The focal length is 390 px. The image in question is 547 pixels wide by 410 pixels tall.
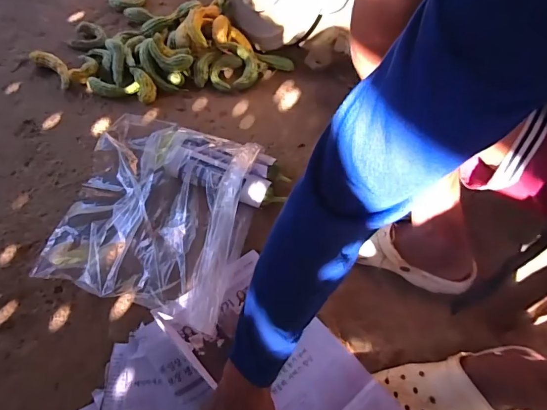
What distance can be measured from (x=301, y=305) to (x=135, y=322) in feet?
1.073

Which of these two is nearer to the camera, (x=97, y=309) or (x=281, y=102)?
(x=97, y=309)

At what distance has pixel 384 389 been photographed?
53.3cm

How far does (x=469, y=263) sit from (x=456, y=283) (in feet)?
0.132

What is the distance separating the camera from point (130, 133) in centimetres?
76.7

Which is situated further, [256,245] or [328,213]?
[256,245]

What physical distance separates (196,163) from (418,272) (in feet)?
1.368

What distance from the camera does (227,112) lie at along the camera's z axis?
846mm

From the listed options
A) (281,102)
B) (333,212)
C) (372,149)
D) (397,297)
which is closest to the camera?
(372,149)

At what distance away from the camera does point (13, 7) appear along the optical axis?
3.194 ft

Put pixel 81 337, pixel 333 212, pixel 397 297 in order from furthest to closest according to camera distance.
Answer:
pixel 397 297 → pixel 81 337 → pixel 333 212

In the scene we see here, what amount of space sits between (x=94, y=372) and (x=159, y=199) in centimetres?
30.6

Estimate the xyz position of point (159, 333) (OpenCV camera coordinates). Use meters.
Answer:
(-0.170, 0.191, 0.567)

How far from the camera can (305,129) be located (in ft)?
2.767

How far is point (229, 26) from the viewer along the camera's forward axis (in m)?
0.908

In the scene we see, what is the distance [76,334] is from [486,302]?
64.1cm

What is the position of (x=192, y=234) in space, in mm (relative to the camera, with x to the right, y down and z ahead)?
(-135, 50, 642)

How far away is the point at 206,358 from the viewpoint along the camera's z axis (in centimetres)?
54.7

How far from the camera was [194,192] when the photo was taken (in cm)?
70.4

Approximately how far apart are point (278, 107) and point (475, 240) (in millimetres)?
484

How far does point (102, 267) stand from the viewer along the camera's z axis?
0.612 metres

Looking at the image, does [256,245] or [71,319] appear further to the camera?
[256,245]

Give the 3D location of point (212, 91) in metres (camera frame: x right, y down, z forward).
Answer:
(-0.137, -0.254, 0.861)
